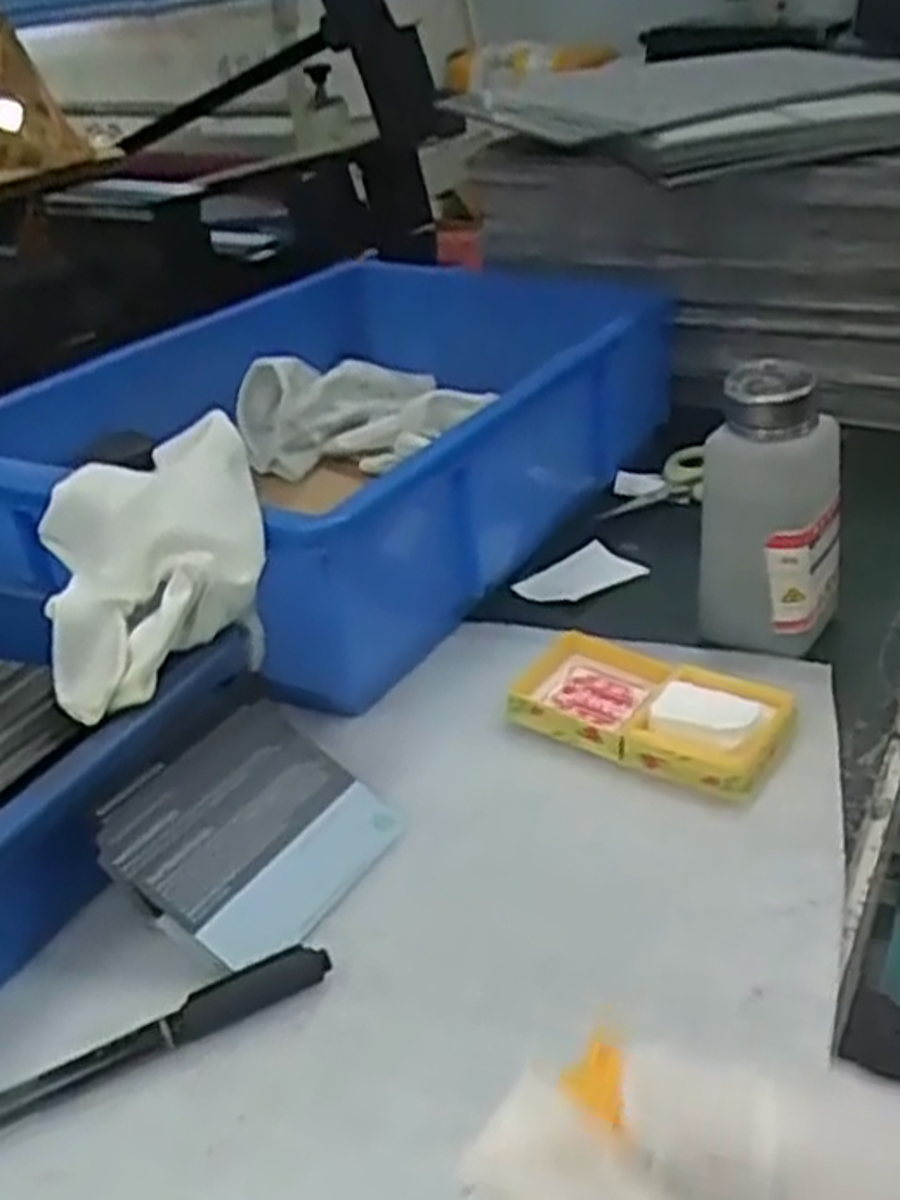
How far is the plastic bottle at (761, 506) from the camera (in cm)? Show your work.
Edge pixels: (771, 358), (771, 654)
Real size ≈ 13.2 cm
Size in pixels = 654 - 358 = 296 px
Focal length ≈ 1170 px
Depth = focal length × real size / size in pixels = 1170 × 13.2 / 296 = 52.2 cm
